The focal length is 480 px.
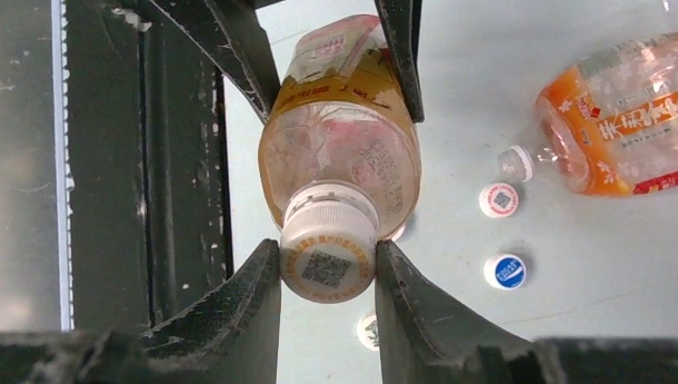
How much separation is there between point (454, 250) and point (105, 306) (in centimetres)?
28.3

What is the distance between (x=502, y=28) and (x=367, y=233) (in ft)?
1.122

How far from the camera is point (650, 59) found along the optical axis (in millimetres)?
371

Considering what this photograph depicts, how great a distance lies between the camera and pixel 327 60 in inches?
8.16

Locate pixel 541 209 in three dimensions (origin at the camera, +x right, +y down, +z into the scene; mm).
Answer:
(172, 15, 409)

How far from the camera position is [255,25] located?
237mm

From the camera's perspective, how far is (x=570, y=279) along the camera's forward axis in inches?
16.05

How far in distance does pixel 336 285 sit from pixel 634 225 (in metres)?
0.372

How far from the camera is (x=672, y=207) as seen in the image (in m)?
0.420

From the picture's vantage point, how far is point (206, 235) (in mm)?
382

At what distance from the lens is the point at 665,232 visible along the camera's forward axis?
418 mm

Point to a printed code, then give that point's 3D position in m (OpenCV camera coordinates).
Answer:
(327, 261), at (-0.004, 0.020, 0.141)

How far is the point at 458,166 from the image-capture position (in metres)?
0.405

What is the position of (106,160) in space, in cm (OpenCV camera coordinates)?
(-18.5, -2.5, 37.6)

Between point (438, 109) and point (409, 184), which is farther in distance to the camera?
point (438, 109)

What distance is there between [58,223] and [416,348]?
38.1 cm

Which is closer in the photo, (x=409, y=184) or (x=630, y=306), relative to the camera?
(x=409, y=184)

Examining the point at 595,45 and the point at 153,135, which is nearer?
the point at 153,135
